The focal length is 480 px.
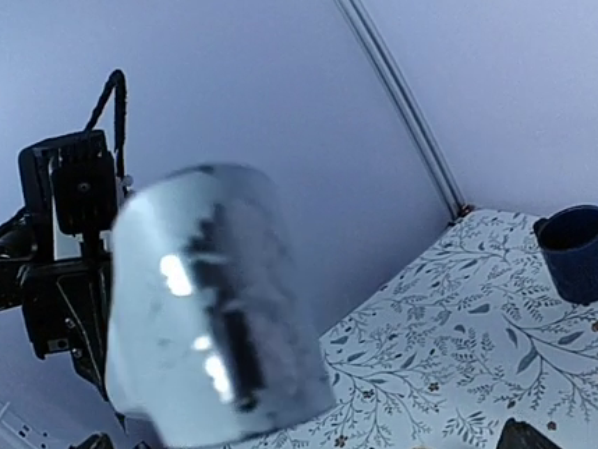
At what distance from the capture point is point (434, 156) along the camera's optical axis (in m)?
0.86

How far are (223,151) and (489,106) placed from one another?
1.380 ft

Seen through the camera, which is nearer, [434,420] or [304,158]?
[434,420]

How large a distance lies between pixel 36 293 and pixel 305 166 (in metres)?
0.58

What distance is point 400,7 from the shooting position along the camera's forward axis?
0.70 m

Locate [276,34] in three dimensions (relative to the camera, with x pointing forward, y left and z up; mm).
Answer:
(750, 38, 317)

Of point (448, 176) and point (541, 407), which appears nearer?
point (541, 407)

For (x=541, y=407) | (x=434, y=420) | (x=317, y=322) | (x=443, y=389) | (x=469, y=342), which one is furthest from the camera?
(x=317, y=322)

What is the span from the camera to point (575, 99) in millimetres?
527

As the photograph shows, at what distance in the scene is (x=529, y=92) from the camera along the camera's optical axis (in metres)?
0.59

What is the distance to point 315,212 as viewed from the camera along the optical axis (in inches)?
31.73

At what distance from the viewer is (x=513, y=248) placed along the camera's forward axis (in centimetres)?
66.1

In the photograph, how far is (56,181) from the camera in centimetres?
22.4

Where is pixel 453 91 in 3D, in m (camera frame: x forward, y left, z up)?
(0.723, -0.251, 0.215)

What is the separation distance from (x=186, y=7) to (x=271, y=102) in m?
0.21

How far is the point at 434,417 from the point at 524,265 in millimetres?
265

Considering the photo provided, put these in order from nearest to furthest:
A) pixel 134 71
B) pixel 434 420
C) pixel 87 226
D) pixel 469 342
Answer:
pixel 87 226 → pixel 434 420 → pixel 469 342 → pixel 134 71

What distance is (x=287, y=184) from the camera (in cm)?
78.3

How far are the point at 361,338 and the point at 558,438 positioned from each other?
14.19 inches

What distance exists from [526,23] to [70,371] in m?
0.84

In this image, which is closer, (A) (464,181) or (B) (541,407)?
(B) (541,407)

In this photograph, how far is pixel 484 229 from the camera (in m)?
0.75

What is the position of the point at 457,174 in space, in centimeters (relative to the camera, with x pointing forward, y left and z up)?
(85.0, -29.6, 9.2)
